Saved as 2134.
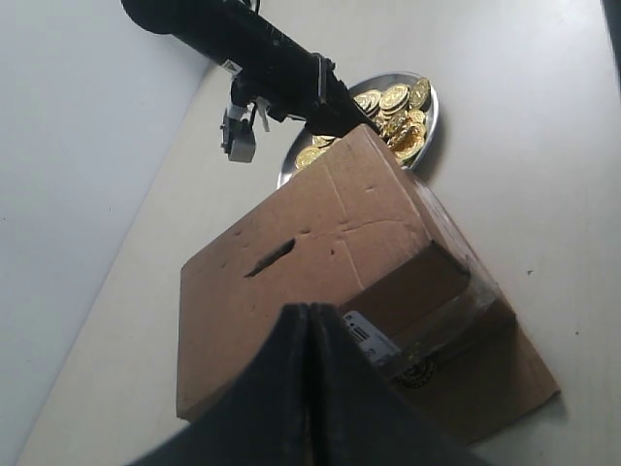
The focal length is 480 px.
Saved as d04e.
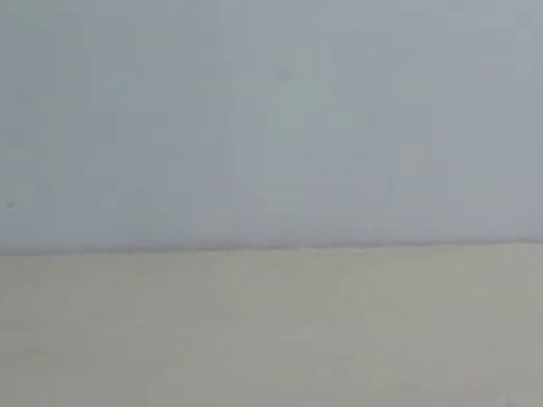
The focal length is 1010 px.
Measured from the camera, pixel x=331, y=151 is 0.675 m away.
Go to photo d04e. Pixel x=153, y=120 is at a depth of 0.646 m.
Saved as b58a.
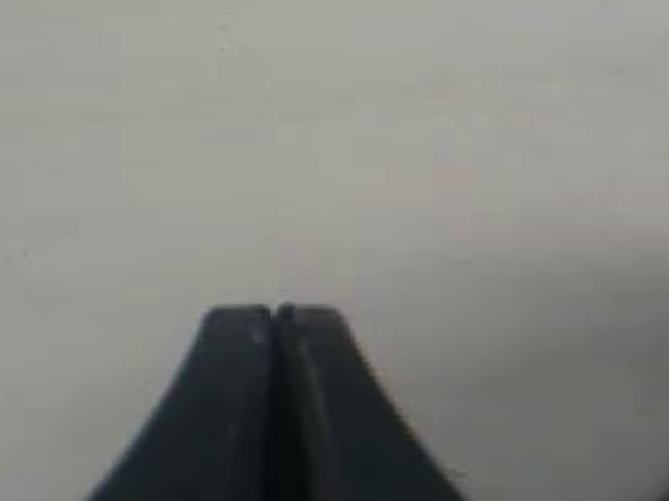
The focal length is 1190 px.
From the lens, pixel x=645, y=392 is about 0.346 m away.
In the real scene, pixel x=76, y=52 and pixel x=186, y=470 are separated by 0.381 m, point to point.
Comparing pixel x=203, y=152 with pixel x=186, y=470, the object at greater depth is pixel x=203, y=152.
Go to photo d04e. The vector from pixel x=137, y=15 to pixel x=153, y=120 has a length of 0.065 m.
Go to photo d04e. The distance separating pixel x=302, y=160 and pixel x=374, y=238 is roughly 0.081 m.
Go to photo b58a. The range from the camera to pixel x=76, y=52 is 0.446 m.
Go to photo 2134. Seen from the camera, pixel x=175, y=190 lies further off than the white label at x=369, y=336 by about 0.482 m.
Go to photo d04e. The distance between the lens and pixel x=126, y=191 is 0.662 m.
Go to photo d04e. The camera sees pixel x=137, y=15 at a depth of 0.617 m.
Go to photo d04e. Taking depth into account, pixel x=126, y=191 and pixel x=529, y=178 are 0.278 m apart.
